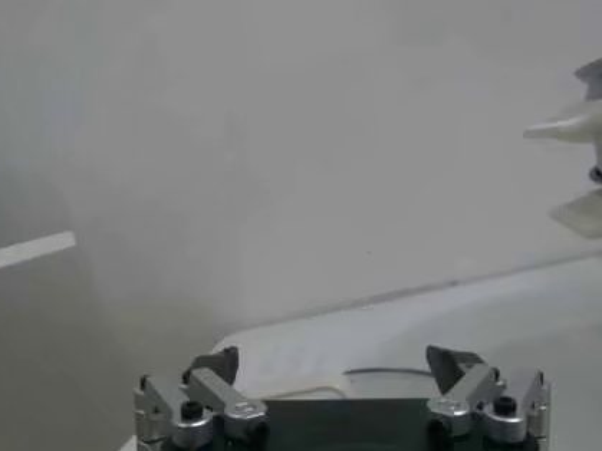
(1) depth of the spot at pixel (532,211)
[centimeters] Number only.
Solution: 61.2
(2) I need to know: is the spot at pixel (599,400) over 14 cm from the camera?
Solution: Yes
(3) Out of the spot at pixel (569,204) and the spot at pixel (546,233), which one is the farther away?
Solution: spot at pixel (546,233)
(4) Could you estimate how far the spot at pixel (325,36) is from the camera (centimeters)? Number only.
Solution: 63.6
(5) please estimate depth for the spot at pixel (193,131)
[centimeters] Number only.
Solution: 70.2
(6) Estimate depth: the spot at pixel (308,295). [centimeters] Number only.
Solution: 70.3
